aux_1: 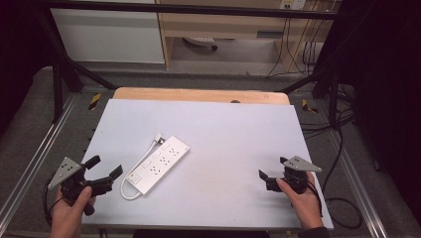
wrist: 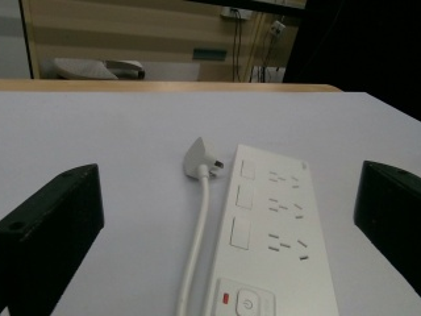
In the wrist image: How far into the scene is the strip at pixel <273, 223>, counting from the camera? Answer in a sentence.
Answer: The camera sees the strip at pixel <273, 223> at a depth of 23.8 centimeters.
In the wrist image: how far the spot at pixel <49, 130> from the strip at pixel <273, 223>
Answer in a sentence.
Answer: Measured in 3D, the distance from the spot at pixel <49, 130> to the strip at pixel <273, 223> is 26.2 centimeters.
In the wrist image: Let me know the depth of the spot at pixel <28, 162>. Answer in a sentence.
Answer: The distance between the lens and the spot at pixel <28, 162> is 26.6 centimeters.
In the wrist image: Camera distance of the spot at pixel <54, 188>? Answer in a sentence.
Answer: The spot at pixel <54, 188> has a depth from the camera of 7.6 centimeters.
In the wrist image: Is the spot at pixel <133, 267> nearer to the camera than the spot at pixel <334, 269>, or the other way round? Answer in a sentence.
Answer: Of the spot at pixel <334, 269> and the spot at pixel <133, 267>, the lower depth value goes to the spot at pixel <133, 267>.
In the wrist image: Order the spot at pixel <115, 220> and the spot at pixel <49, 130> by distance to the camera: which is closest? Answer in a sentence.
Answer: Of the spot at pixel <49, 130> and the spot at pixel <115, 220>, the one nearer the lens is the spot at pixel <115, 220>.
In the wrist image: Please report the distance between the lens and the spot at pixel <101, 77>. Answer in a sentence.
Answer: The camera sees the spot at pixel <101, 77> at a depth of 160.2 centimeters.
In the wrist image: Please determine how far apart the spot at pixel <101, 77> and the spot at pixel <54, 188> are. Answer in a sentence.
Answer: The distance separating the spot at pixel <101, 77> and the spot at pixel <54, 188> is roughly 170.1 centimeters.
